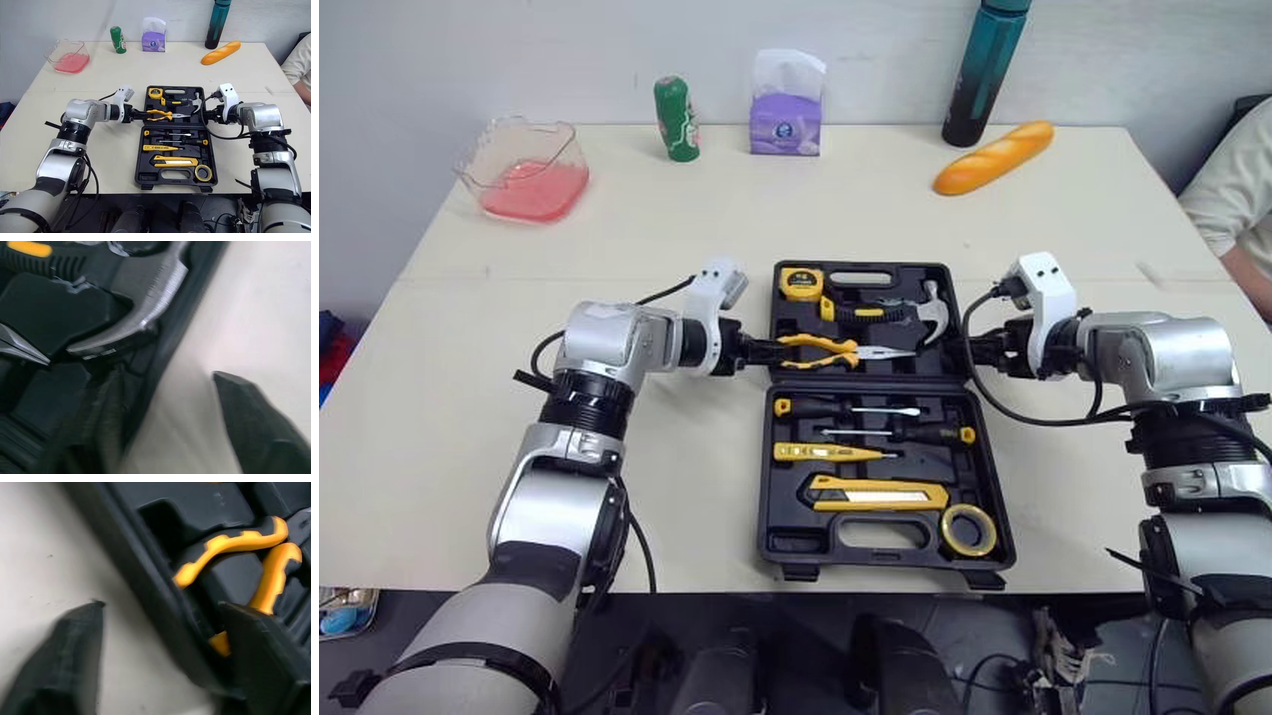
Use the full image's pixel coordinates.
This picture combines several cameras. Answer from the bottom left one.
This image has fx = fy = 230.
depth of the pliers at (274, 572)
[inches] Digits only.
5.1
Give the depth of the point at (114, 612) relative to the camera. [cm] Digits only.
10.4
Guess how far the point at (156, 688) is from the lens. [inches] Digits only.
4.2
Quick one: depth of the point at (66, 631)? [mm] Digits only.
68
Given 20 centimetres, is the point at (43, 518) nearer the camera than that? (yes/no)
Yes
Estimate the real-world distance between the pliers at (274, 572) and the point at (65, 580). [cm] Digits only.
10.9
